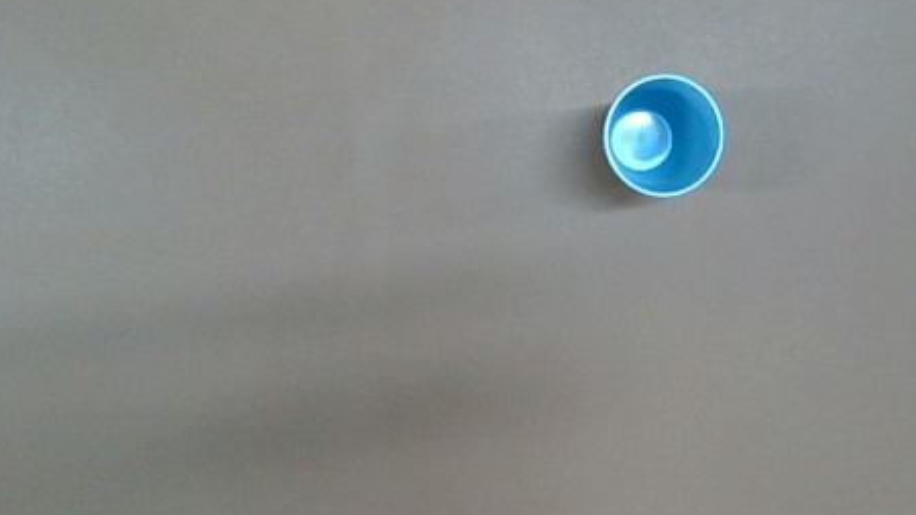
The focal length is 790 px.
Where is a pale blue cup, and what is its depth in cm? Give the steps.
Location: (662, 131)
Edge pixels: (664, 74), (664, 196)
Apparent span = 196 − 74 = 122 px
Physical span ≈ 8.5 cm
Distance from the camera = focal length × physical span / apparent span = 790 × 8.5 / 122 = 55.0 cm
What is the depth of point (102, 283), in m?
0.63
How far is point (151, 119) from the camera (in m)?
0.61
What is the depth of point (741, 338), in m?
0.64
